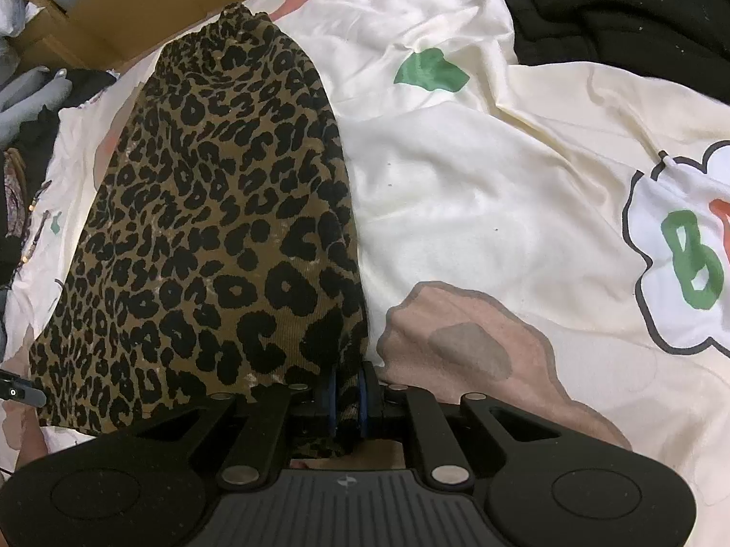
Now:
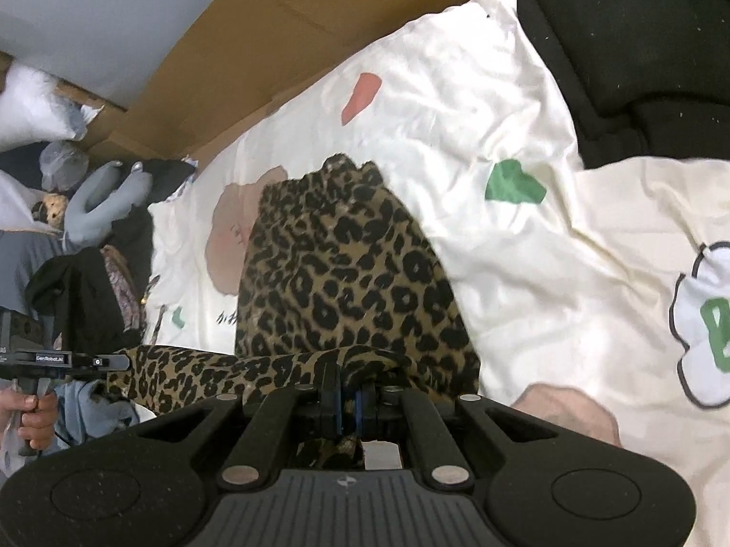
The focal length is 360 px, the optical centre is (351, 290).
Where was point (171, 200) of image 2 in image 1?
[82, 107]
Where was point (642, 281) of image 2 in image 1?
[586, 170]
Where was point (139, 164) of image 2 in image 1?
[63, 71]
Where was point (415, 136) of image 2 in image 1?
[333, 33]
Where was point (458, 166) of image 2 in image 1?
[371, 56]
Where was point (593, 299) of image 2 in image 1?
[518, 183]
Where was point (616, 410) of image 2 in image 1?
[550, 332]
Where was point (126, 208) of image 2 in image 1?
[37, 110]
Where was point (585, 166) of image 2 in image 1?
[520, 62]
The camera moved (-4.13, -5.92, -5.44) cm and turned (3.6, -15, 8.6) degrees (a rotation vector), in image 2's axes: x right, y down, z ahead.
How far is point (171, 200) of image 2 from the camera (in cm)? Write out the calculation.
Match in image 1: (82, 107)
Lens distortion: too large to triangulate
Depth ≈ 69.8 cm
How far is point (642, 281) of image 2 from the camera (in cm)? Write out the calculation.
Match in image 1: (586, 170)
Lens distortion: too large to triangulate
Depth ≈ 15.7 cm
